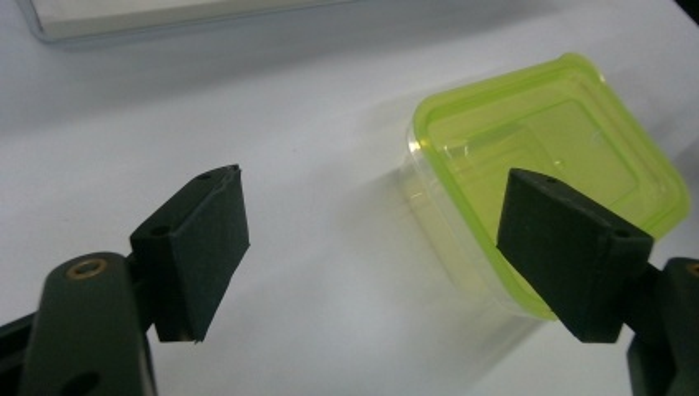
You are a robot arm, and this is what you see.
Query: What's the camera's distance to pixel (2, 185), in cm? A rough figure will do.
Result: 14
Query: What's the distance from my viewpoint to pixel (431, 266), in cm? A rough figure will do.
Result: 19
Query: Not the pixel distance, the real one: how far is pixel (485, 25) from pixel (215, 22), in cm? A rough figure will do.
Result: 21
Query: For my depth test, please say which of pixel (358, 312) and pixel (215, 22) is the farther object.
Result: pixel (215, 22)
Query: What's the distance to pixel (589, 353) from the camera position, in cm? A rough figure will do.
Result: 20
